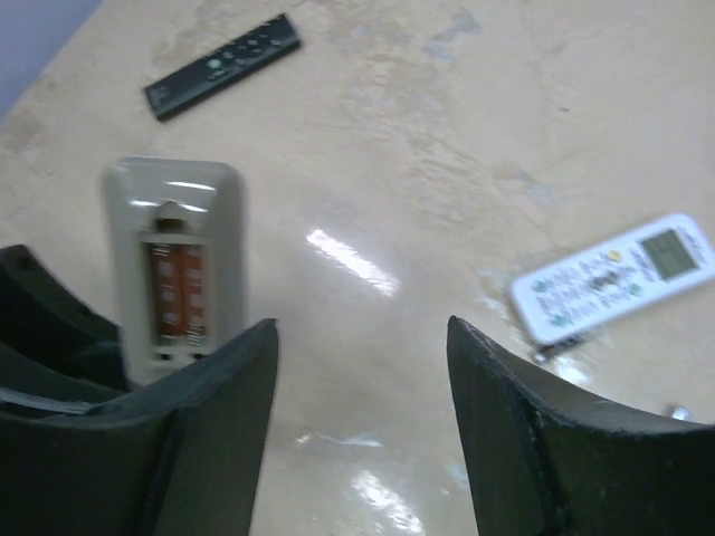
The sideways correction needed to align the end effector with the remote control at 266,44 is 90 millimeters to the left.
From the lens, the white remote at 664,257 is about 288 millimeters away.
To grasp the white remote at 664,257, the jaws have to slide right.
The distance from the camera to the remote control at 266,44 comes out to 394 millimeters.
